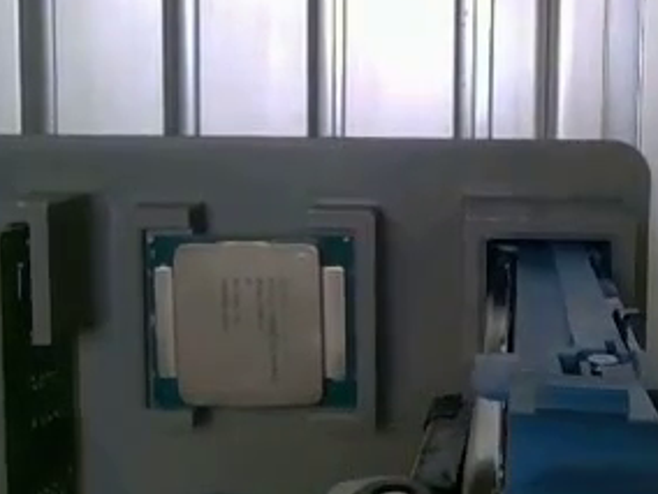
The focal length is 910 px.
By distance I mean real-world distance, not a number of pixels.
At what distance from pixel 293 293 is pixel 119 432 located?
0.067 metres

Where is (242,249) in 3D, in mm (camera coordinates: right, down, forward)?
(-21, 0, 231)

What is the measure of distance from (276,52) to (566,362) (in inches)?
5.64

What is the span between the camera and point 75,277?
0.800 ft

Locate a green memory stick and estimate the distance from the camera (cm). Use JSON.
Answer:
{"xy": [35, 404], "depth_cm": 24.5}

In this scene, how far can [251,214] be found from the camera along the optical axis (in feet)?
0.793

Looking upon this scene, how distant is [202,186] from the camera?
0.244 metres

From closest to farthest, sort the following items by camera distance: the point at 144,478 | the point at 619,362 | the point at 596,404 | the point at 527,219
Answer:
the point at 596,404 < the point at 619,362 < the point at 527,219 < the point at 144,478

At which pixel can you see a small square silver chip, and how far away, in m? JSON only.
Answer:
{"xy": [253, 321], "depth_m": 0.234}

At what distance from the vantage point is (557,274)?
184 millimetres

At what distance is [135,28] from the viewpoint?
0.819ft

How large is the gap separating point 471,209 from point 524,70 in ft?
0.135

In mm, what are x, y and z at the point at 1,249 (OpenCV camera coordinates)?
(-75, 0, 227)

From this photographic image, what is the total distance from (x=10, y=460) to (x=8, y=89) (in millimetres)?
96

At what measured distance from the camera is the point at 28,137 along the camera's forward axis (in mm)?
252

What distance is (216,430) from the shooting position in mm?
256

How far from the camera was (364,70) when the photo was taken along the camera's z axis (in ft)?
0.790

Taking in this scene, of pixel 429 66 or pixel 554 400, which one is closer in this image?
pixel 554 400
